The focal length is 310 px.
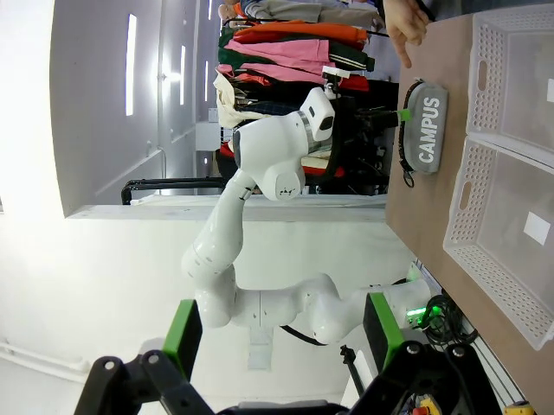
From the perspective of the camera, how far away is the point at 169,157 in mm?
4207

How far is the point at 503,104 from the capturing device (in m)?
0.42

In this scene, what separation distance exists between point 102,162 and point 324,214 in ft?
6.20

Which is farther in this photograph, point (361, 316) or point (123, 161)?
point (123, 161)

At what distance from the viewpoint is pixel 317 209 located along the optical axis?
6.711 feet

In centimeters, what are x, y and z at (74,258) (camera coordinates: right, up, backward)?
(-142.4, -32.6, -185.6)

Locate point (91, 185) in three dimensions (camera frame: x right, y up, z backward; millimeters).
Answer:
(-1503, 216, -2218)

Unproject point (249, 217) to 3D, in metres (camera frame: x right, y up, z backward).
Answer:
(-0.173, -0.031, -1.896)

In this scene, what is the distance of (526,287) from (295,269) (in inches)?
64.05

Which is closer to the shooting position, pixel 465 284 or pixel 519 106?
pixel 519 106

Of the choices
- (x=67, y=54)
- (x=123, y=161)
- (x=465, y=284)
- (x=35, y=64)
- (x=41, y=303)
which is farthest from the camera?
(x=123, y=161)

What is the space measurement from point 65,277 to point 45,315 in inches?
20.97

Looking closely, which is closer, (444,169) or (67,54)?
(444,169)

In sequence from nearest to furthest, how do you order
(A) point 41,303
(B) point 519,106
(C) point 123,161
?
(B) point 519,106 → (A) point 41,303 → (C) point 123,161

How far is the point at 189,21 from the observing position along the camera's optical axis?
4.41 metres

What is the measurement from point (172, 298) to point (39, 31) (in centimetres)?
205.2

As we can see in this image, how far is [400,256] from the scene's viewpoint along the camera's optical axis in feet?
6.63

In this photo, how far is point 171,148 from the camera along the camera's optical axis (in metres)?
4.30

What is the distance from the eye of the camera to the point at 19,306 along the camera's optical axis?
1948 millimetres

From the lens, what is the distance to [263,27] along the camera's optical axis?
5.210 feet

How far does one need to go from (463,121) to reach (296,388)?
7.920 ft

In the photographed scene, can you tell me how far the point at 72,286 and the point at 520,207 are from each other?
248.9 centimetres

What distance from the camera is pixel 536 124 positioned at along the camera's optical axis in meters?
0.35
